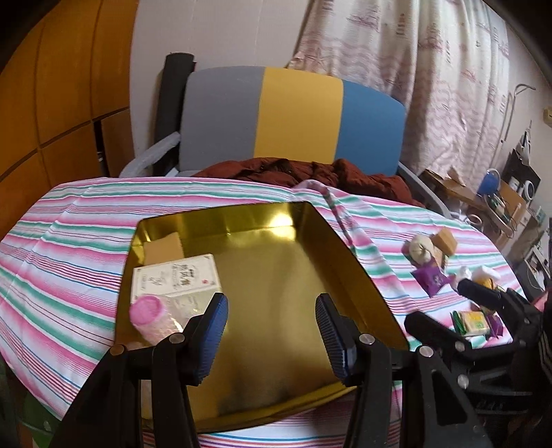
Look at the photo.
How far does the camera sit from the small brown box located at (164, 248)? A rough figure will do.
25 cm
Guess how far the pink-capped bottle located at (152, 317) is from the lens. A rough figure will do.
15 cm
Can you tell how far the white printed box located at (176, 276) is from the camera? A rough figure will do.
20 cm
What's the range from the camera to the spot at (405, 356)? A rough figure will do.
7 cm
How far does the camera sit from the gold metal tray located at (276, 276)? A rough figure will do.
28 cm
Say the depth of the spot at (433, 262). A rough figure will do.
31 cm
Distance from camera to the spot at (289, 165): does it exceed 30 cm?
yes
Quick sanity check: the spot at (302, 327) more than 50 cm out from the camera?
no
